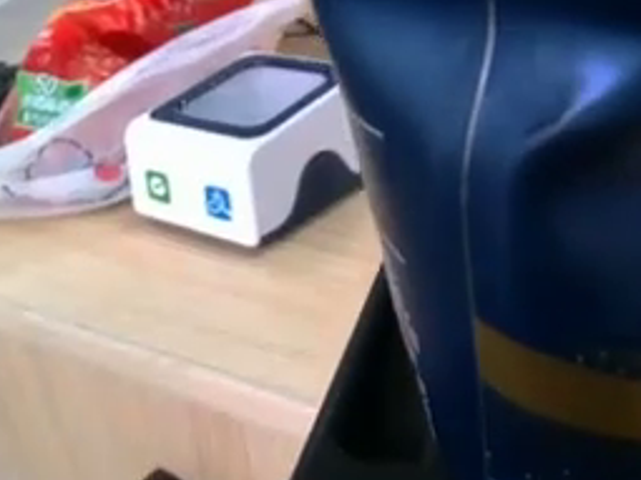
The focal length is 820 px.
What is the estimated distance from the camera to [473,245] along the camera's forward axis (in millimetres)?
57

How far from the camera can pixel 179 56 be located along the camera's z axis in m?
0.515

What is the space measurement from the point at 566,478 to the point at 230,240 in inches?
15.87

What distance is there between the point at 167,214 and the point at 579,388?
429 millimetres

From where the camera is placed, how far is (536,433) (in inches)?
2.56

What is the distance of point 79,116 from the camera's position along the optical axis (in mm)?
494

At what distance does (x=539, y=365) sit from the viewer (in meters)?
0.061

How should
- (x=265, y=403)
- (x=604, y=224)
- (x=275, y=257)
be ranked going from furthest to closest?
(x=275, y=257)
(x=265, y=403)
(x=604, y=224)

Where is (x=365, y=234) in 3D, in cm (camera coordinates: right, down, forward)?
(2.6, -0.2, 44.8)

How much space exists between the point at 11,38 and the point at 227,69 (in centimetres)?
26.7

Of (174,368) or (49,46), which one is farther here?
(49,46)

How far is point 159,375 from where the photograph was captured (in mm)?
385

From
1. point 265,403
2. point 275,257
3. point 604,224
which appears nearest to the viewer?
point 604,224

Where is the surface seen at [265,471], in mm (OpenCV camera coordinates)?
(-22, 100, 365)

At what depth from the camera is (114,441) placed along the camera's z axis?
444 millimetres

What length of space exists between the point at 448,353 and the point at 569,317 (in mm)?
11

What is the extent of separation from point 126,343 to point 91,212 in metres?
0.141

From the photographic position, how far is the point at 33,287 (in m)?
0.458

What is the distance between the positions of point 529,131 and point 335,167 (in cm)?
42.8

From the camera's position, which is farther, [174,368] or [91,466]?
[91,466]

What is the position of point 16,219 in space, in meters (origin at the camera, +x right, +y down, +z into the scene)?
(-0.174, -0.012, 0.523)

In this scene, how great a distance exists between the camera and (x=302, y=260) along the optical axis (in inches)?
17.09

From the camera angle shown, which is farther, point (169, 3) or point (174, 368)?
point (169, 3)
